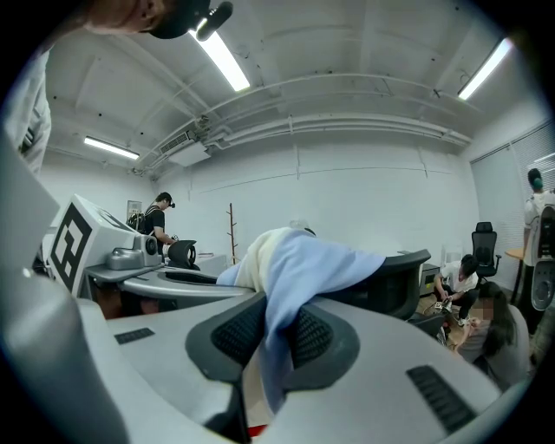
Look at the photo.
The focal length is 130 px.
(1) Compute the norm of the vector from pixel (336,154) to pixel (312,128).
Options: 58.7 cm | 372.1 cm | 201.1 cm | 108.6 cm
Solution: 58.7 cm
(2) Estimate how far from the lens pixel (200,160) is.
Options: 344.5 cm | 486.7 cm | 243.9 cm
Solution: 243.9 cm
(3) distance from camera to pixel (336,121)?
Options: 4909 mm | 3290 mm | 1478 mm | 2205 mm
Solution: 1478 mm
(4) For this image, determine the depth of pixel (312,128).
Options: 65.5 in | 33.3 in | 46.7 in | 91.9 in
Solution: 65.5 in
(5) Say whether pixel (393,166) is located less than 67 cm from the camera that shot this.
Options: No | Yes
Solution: No
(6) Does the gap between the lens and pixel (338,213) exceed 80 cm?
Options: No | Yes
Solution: Yes
